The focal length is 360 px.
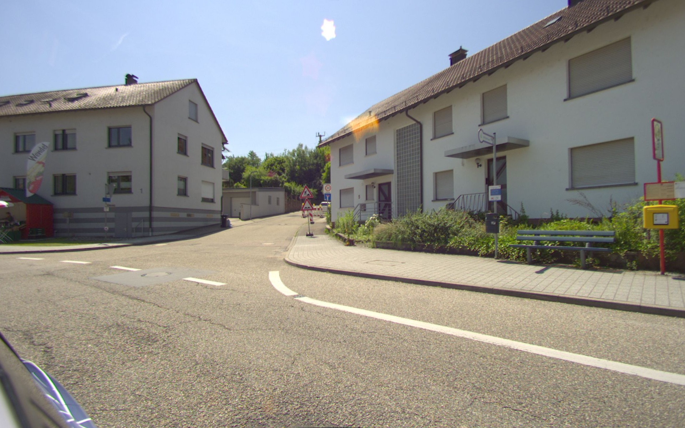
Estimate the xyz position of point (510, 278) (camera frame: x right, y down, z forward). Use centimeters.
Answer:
(344, 127, 706)

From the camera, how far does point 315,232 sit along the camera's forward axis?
24.1m

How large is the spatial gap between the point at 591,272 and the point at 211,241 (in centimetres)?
1731

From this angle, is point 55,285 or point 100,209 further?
point 100,209

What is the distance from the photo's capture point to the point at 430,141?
16.6m

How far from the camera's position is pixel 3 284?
8217 mm

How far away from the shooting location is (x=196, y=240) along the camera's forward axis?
19967 mm

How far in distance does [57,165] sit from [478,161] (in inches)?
974

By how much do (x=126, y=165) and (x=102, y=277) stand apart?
595 inches

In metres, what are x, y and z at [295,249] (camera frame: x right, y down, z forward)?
(-1.76, 1.47, 14.87)

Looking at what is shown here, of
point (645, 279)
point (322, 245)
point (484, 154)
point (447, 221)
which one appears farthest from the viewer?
point (322, 245)

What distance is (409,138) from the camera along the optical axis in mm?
18063

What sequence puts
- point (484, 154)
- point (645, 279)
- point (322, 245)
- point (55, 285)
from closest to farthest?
point (645, 279) → point (55, 285) → point (484, 154) → point (322, 245)

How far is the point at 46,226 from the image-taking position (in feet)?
71.0

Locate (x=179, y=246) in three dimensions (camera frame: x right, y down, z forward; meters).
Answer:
(-7.74, 1.59, 17.43)

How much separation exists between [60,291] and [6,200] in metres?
19.2

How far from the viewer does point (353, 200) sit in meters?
22.5

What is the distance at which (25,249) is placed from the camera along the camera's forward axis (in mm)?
16085

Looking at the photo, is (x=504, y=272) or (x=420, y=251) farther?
(x=420, y=251)

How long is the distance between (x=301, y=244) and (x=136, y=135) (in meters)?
12.6

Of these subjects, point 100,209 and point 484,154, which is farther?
point 100,209

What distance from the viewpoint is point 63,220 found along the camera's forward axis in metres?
22.3

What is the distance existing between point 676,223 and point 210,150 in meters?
27.6
